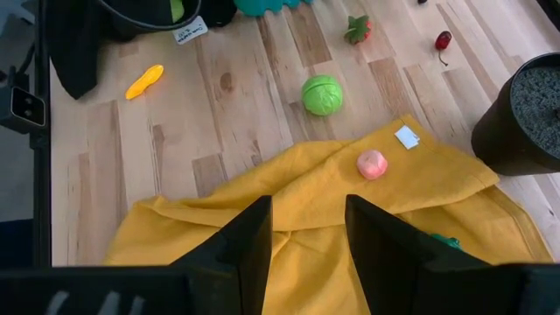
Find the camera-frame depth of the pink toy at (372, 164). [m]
0.31 m.
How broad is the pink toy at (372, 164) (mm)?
32 mm.
